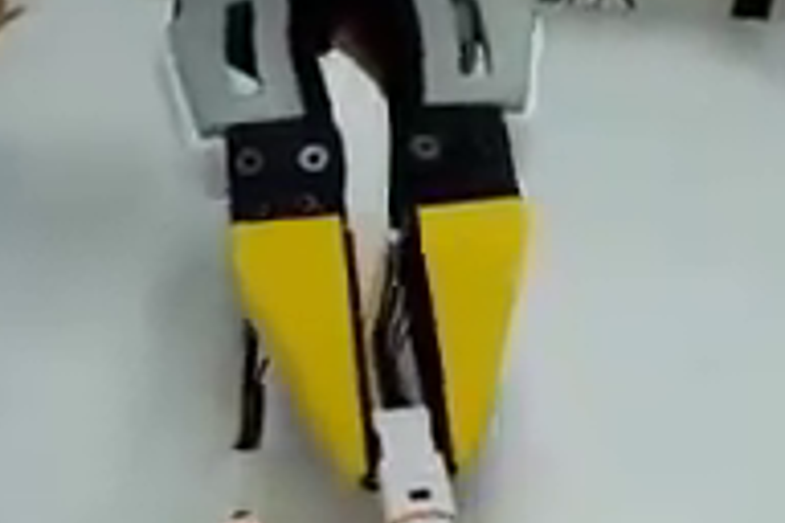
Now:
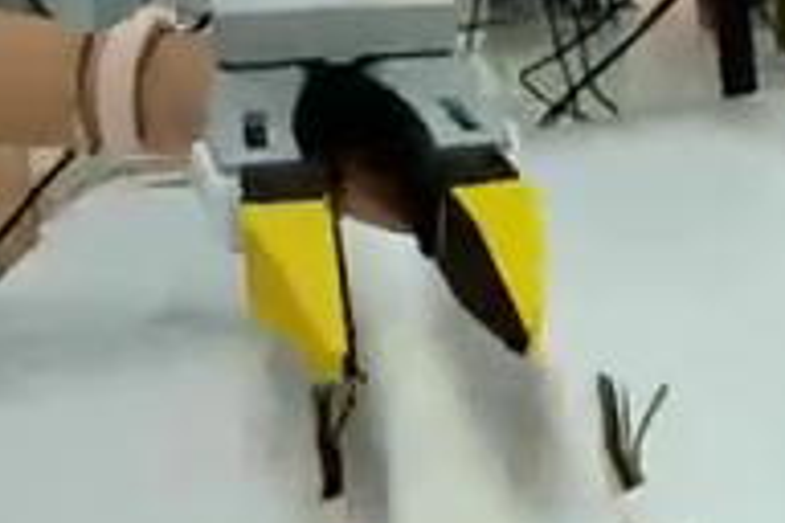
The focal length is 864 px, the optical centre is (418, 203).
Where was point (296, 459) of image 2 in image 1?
[219, 390]
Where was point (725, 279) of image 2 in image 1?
[704, 255]
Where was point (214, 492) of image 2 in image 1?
[126, 408]
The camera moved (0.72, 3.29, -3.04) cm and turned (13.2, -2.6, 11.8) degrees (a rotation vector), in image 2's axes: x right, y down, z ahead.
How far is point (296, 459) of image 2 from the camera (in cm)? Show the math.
In image 1: (219, 390)
Lens distortion: too large to triangulate
Estimated depth ~ 23.6 cm
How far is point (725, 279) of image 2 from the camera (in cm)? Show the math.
In image 1: (704, 255)
Lens distortion: too large to triangulate
Estimated depth ~ 31.1 cm
